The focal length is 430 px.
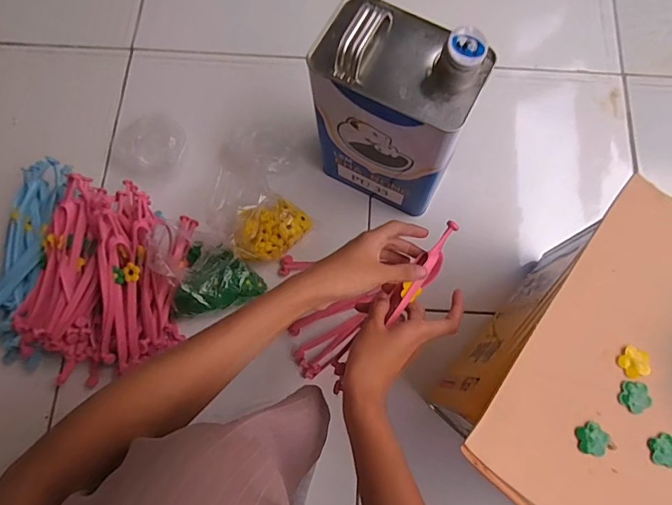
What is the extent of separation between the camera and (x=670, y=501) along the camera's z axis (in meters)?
0.304

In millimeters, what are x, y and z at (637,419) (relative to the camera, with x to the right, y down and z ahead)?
(229, 126, 317)

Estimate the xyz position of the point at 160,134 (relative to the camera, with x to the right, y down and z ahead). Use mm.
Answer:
(-259, -174, 650)

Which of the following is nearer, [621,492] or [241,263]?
[621,492]

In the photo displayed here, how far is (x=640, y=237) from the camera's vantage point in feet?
1.158

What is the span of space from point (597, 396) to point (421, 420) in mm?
259

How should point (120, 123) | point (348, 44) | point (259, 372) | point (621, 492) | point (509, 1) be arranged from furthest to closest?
1. point (509, 1)
2. point (120, 123)
3. point (259, 372)
4. point (348, 44)
5. point (621, 492)

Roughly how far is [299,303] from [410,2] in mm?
632

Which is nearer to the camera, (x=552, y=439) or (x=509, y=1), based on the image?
(x=552, y=439)

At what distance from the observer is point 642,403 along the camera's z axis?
12.54 inches

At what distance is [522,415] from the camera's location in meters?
0.322

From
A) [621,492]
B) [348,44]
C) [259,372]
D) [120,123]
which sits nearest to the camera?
[621,492]

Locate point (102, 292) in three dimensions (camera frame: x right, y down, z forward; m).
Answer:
(-0.274, 0.047, 0.521)

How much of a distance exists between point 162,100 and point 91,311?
345mm

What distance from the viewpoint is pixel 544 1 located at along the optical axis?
733mm

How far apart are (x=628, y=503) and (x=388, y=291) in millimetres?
252

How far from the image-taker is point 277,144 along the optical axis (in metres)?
0.655

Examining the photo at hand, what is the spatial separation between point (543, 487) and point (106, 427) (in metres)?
0.300

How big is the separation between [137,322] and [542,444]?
1.520 feet

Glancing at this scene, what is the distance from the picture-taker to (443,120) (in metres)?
0.399

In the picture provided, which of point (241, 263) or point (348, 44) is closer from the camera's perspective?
point (348, 44)

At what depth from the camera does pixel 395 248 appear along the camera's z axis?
45.0 cm

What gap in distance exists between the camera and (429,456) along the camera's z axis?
53.1cm
